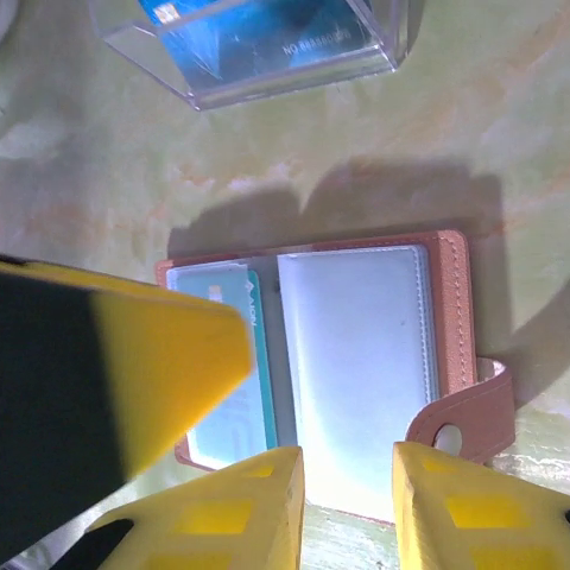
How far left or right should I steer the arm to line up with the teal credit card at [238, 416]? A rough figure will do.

Left 0.05m

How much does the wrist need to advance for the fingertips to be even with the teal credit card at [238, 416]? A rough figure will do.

Approx. 0.09m

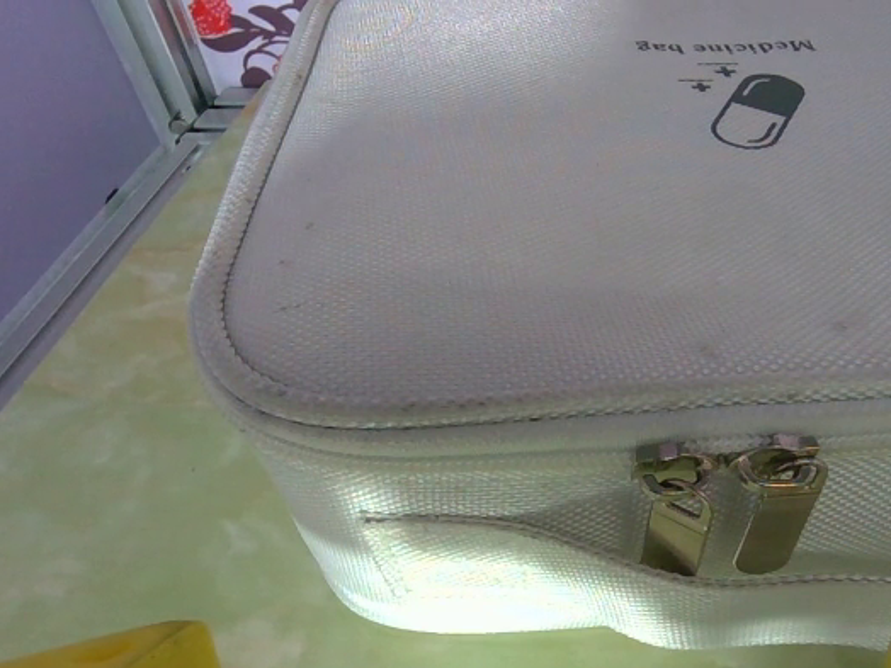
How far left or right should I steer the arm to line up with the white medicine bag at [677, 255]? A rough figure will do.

Right 0.02m

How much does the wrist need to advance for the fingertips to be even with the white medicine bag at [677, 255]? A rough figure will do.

Approx. 0.05m

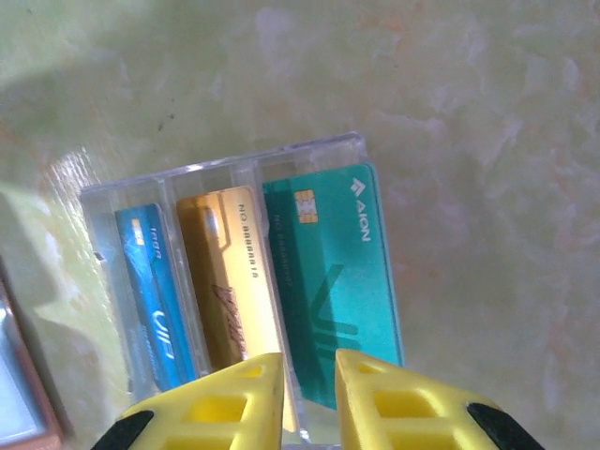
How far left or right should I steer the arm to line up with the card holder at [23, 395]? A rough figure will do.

Left 0.14m

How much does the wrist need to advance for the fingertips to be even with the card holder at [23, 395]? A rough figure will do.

Approx. 0.06m

